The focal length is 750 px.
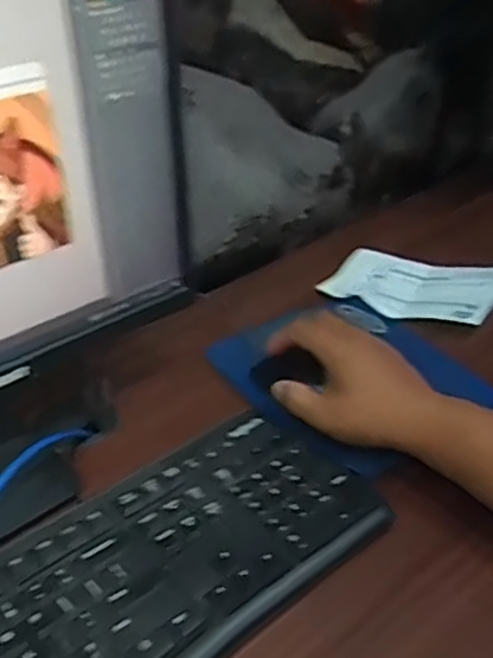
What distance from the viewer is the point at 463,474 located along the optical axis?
0.51m

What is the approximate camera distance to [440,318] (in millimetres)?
706

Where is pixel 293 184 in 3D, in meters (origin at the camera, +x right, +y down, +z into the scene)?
(0.052, -0.159, 0.853)

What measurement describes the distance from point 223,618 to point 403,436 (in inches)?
7.22

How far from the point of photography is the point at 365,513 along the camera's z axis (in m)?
0.50

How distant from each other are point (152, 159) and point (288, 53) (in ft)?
0.85

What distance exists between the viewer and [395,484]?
533mm

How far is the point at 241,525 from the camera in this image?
48.6 centimetres

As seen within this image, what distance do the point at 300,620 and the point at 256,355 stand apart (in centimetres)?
25.5

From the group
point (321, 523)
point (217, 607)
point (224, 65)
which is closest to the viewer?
point (217, 607)

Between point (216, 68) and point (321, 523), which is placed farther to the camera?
point (216, 68)

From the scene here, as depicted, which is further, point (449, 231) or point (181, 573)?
point (449, 231)

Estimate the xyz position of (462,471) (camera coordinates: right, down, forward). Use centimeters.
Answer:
(14.7, 9.7, 51.0)

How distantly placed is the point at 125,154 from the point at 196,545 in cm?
27.1

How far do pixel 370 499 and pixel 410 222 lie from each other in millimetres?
662

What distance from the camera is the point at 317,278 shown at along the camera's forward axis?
952 millimetres

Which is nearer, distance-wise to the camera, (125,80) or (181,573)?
(181,573)

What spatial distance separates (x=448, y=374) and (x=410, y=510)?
177 mm

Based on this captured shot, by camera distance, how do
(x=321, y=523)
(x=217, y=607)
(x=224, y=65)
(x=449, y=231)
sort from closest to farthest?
1. (x=217, y=607)
2. (x=321, y=523)
3. (x=224, y=65)
4. (x=449, y=231)

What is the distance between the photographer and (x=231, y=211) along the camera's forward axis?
0.81 meters

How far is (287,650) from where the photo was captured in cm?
42.0

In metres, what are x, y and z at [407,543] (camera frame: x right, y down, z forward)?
(0.107, 0.143, 0.494)

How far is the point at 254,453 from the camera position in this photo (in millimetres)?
543
